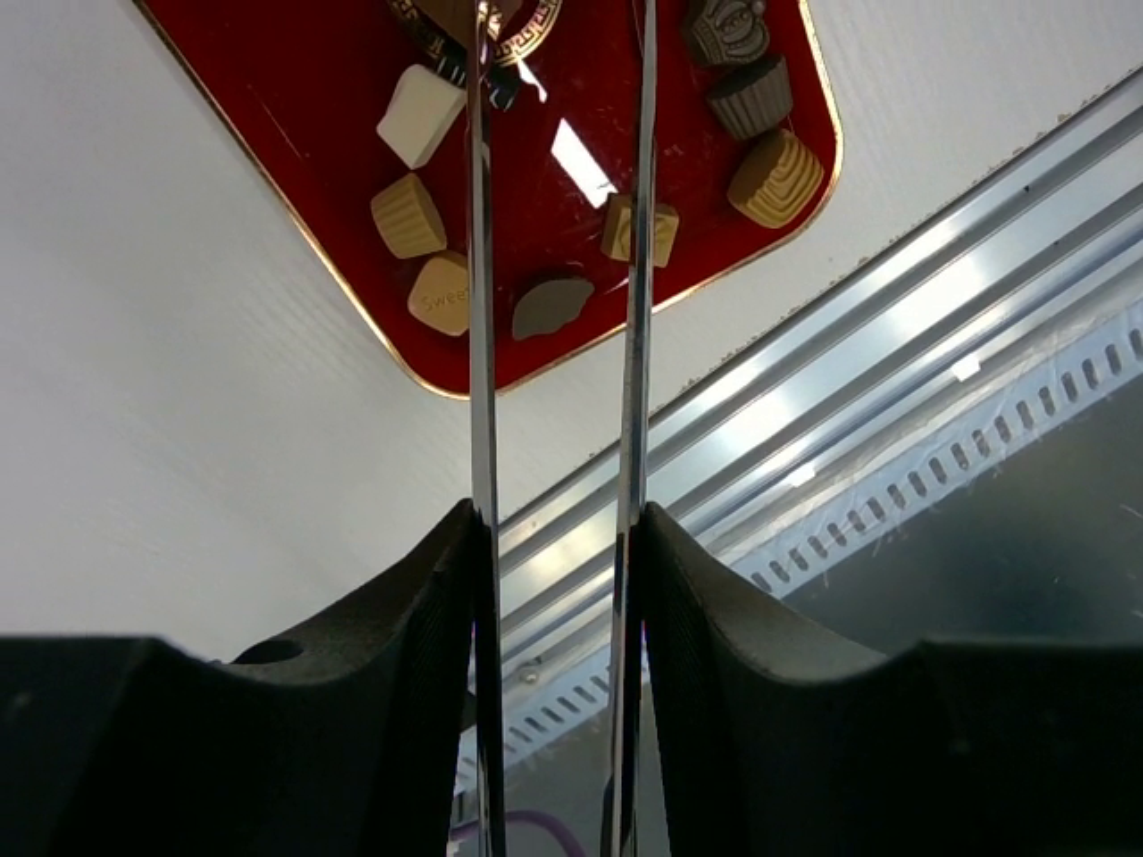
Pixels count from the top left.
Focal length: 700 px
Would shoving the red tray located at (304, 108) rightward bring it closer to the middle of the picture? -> Yes.
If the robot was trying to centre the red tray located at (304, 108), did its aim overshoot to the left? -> No.
